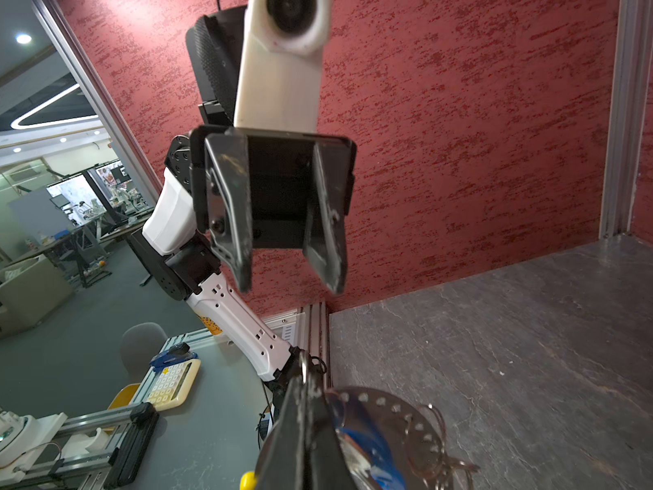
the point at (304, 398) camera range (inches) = 3.2
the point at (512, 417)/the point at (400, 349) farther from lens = point at (400, 349)
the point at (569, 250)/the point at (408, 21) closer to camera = point at (408, 21)
